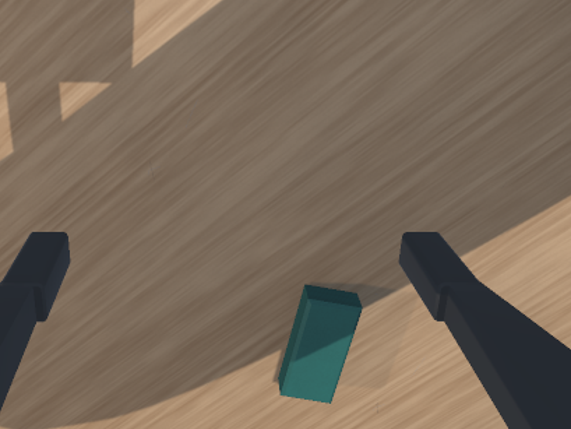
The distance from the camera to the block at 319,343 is 24cm.
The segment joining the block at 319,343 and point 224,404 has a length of 6cm.
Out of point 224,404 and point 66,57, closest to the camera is point 66,57.
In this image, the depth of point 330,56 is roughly 20cm.
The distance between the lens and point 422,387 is 28cm.
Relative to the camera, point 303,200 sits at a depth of 23cm.
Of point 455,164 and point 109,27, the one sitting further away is point 455,164.
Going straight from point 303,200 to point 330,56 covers 6cm.
